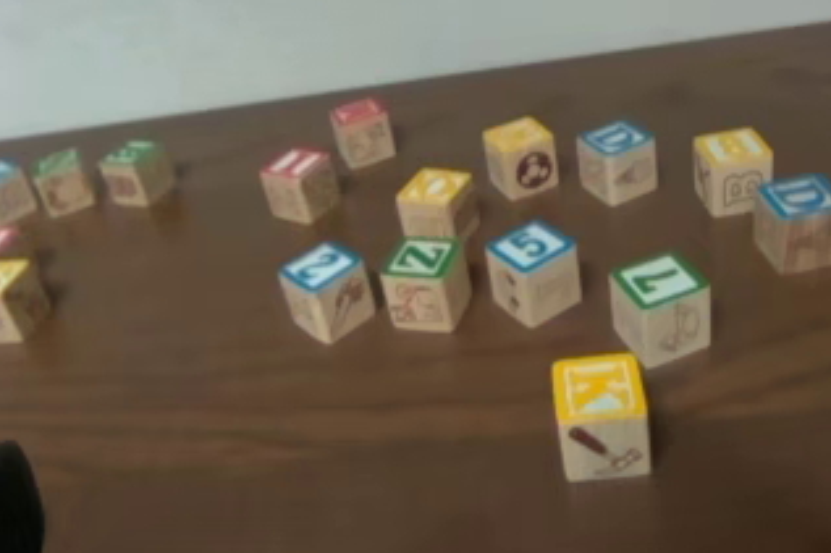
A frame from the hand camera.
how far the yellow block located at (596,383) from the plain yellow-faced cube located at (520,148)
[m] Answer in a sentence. Taking depth into account, the yellow block located at (596,383) and the plain yellow-faced cube located at (520,148) are 0.182 m apart.
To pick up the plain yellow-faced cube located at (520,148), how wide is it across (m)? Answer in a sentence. Measured across, the plain yellow-faced cube located at (520,148) comes to 0.035 m.
